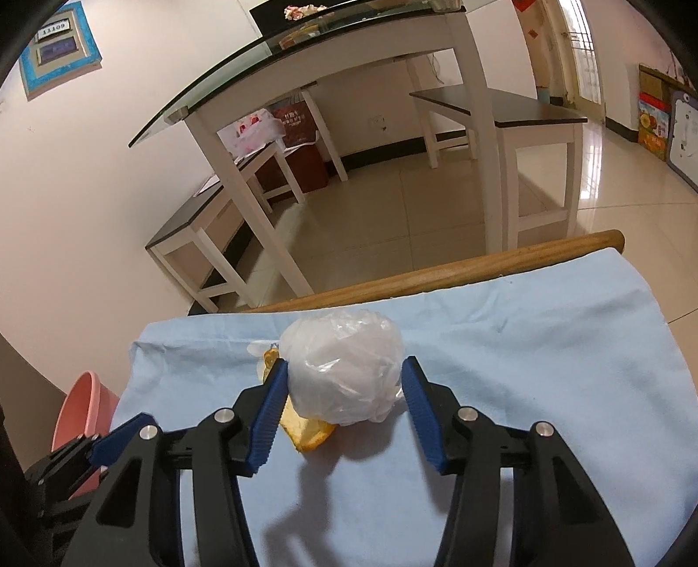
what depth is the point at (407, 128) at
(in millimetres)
1482

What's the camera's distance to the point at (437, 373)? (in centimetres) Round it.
14

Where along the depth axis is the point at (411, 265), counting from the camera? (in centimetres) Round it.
93

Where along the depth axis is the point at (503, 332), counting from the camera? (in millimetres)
135

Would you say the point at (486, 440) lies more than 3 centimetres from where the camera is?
Yes

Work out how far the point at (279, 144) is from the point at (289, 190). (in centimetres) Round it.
34

